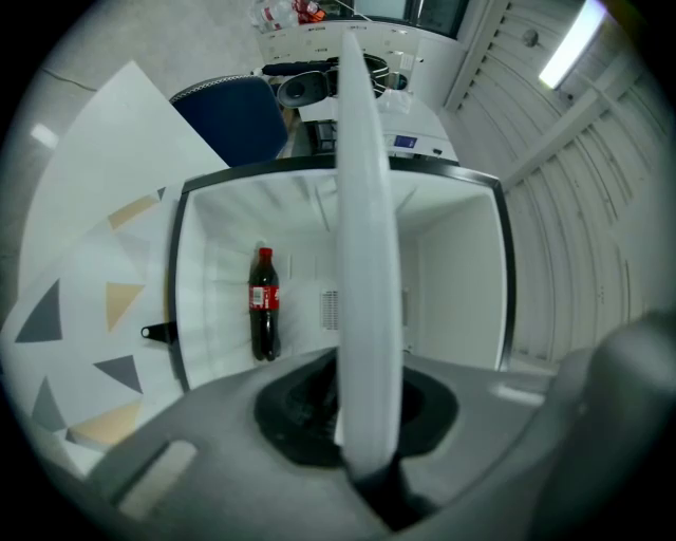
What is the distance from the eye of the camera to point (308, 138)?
2674 millimetres

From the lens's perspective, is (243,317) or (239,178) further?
(243,317)

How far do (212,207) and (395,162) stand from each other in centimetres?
27.1

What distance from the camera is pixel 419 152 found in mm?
3038

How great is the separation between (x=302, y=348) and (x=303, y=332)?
0.136 feet

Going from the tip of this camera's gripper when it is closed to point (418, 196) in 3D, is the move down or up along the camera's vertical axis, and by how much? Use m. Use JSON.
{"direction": "up", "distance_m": 0.160}

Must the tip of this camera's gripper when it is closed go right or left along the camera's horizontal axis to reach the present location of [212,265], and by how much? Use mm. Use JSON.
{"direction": "left", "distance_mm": 226}

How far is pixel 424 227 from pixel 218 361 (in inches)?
18.93

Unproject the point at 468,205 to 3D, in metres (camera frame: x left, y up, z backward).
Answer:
(-0.199, 0.101, -0.202)

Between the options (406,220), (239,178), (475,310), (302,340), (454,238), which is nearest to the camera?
(239,178)

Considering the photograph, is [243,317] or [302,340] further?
[302,340]

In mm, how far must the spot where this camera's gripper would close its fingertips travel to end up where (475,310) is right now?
217

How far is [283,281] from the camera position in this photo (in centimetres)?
37.2

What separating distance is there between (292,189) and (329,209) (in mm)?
73

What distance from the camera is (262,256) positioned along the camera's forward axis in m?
0.34

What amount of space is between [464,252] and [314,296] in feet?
1.06

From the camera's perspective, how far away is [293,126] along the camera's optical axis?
1.96 meters

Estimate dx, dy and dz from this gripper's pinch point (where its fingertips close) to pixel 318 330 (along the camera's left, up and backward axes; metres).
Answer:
(0.065, -0.096, -0.264)

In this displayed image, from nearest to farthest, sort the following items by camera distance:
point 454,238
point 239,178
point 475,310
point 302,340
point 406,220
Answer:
1. point 239,178
2. point 475,310
3. point 454,238
4. point 406,220
5. point 302,340

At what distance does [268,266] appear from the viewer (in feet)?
1.12

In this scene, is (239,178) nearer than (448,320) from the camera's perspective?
Yes

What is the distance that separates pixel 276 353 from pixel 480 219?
18.58 inches

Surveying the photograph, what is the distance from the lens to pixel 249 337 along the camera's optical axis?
0.32 metres

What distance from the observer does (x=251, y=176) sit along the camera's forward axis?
17.1cm

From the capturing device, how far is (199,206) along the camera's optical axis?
18.3cm

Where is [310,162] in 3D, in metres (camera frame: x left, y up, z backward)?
(0.039, 0.130, -0.170)

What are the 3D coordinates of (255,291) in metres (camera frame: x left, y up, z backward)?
(0.185, -0.046, -0.314)
